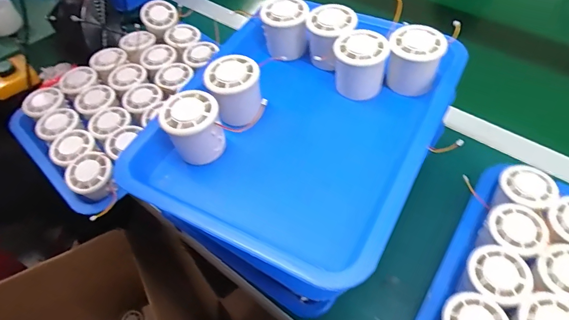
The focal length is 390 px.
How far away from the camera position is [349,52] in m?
0.411

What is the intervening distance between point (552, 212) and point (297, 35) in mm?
345

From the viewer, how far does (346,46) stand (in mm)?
416

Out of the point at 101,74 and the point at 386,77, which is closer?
the point at 386,77

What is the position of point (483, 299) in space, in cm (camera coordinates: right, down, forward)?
(18.9, 13.3, 37.0)

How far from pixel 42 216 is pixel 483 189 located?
1175 millimetres

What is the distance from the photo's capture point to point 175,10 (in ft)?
2.204

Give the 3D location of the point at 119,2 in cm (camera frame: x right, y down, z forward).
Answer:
(-33.8, -32.3, 80.1)

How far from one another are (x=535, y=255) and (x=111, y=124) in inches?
21.21

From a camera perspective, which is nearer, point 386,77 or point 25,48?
point 386,77

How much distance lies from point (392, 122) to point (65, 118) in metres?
0.448

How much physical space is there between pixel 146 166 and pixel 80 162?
0.164 m

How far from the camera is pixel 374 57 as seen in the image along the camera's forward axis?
0.405m

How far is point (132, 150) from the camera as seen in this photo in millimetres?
389

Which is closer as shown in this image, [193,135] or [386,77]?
[193,135]

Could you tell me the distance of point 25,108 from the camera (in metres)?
0.579

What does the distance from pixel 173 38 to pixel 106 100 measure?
15.3cm

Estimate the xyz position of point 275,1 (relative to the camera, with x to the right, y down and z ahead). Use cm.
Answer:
(-1.1, -19.3, 47.6)

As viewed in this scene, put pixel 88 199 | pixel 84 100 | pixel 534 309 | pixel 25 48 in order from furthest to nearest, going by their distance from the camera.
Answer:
pixel 25 48 > pixel 84 100 > pixel 88 199 > pixel 534 309

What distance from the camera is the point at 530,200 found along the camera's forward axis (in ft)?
1.391

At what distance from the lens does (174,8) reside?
2.200ft

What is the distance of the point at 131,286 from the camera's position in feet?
3.673

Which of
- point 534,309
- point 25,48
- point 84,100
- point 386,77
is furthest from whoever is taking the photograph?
point 25,48
